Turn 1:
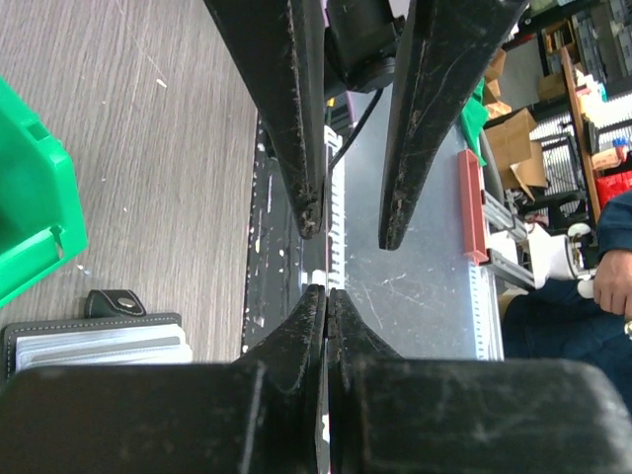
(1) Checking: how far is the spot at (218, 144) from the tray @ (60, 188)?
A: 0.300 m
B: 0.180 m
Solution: B
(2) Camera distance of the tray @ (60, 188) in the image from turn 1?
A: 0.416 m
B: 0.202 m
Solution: B
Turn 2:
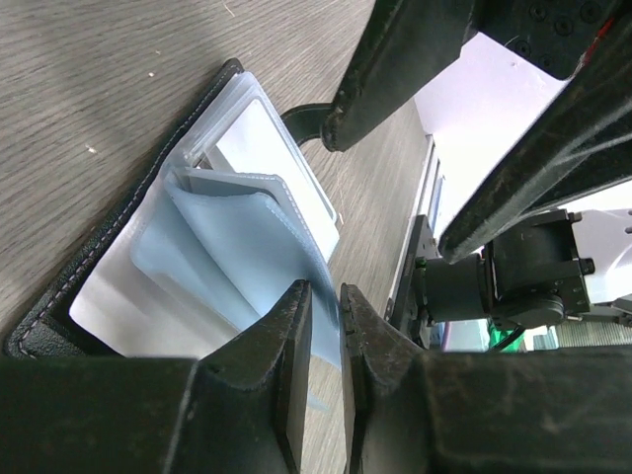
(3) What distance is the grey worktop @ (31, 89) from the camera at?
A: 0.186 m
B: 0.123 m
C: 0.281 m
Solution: B
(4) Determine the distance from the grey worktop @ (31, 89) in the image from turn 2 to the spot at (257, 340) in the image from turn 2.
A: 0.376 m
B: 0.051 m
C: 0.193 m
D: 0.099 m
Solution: D
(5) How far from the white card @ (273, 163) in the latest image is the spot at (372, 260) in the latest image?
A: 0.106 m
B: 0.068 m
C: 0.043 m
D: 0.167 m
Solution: D
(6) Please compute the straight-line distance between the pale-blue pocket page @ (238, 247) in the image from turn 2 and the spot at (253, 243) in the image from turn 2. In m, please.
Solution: 0.006 m
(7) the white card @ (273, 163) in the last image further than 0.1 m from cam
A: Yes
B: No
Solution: A
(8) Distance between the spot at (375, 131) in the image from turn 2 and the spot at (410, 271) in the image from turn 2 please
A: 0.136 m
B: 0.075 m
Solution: A
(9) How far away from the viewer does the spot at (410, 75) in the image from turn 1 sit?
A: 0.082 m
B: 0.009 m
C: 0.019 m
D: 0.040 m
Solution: A
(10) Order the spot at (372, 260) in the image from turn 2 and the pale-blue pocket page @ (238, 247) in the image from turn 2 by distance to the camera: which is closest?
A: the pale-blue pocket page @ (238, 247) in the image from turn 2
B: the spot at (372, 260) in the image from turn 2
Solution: A
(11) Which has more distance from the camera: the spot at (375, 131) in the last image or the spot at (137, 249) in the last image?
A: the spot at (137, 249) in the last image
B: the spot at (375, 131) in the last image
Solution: B
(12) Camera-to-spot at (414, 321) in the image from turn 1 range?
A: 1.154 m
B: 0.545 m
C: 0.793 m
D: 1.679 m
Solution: B
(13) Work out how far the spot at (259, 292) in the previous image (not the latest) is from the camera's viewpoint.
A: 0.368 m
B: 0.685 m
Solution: A
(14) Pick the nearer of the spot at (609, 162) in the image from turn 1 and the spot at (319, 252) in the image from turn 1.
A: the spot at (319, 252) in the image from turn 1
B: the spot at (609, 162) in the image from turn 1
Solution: A
